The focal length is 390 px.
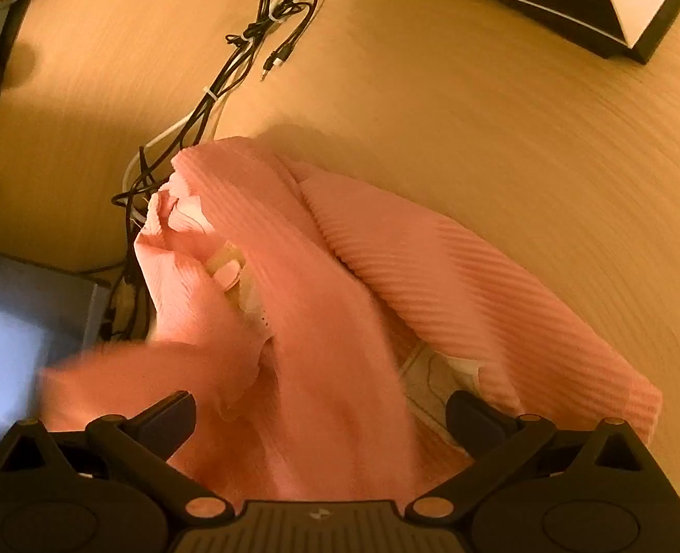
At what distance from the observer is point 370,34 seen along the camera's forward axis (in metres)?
0.229

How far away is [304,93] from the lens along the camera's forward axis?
278 mm

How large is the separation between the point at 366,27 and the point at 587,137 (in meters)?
0.186

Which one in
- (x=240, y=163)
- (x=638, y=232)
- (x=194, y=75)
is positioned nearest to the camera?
(x=638, y=232)

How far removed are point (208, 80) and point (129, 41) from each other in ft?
0.379

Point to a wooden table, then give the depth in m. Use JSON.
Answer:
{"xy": [496, 133], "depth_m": 0.150}

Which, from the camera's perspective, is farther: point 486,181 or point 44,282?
point 44,282

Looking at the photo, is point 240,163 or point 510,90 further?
point 240,163

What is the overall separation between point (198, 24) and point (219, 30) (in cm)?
2.7

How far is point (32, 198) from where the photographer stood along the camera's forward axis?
0.410 m

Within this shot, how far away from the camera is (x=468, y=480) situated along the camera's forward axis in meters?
0.061

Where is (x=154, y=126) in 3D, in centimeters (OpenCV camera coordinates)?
(-23.3, -19.7, 42.8)

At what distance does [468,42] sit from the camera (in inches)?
6.54

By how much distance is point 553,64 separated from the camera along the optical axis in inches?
5.10

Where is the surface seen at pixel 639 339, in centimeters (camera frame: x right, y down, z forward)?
(9.6, 1.8, 9.5)

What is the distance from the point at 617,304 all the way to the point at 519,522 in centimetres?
8.9

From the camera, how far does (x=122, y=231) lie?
51.2 centimetres

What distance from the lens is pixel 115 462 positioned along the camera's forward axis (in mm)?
60

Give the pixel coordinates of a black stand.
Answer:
[574, 8]
